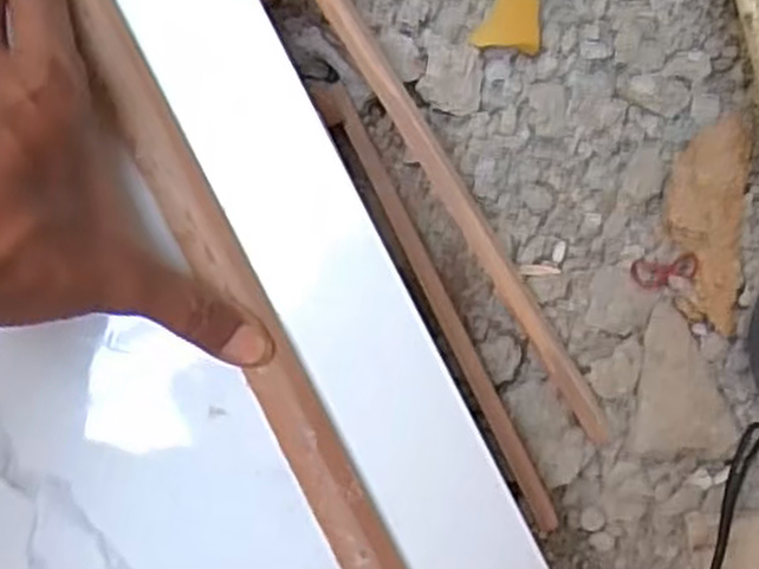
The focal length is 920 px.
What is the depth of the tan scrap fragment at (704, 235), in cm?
44.7
